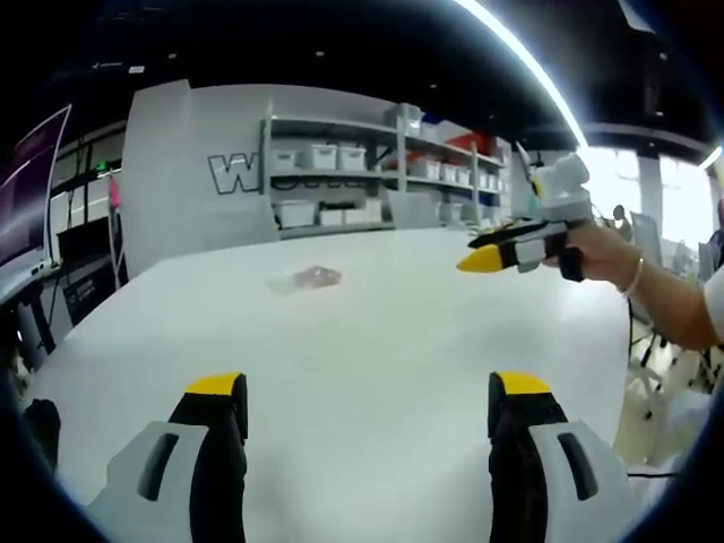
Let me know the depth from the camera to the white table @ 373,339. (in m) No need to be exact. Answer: 0.3 m
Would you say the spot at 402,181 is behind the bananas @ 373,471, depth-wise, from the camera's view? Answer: can't see any bananas
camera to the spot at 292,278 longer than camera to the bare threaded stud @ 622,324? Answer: no bare threaded stud in this image
